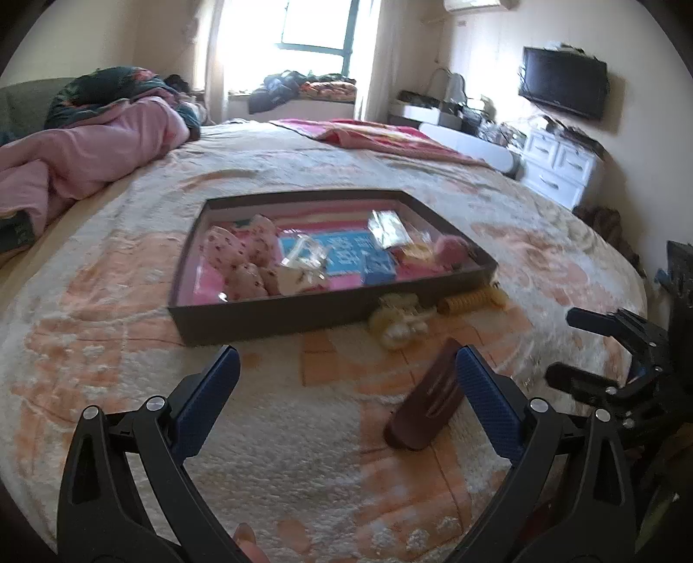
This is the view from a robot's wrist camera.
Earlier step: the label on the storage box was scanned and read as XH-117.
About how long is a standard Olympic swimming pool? 50 metres
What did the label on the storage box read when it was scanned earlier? XH-117
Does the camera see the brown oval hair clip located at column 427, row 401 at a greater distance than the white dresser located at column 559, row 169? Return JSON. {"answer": false}
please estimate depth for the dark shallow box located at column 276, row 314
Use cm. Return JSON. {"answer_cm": 18.2}
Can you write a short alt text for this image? Gripper fingers reaching toward a dark oblong item near an open box on a patterned bed cover.
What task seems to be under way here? The gripper seems to be sorting small accessories into or out of a box on a bed.
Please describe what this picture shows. A two-fingered gripper is held over a bed where a shallow dark box of small items sits, with a few loose items in front of it and a bedroom with a window, a wall-mounted TV and a white chest of drawers behind.
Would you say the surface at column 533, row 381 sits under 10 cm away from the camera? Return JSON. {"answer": false}
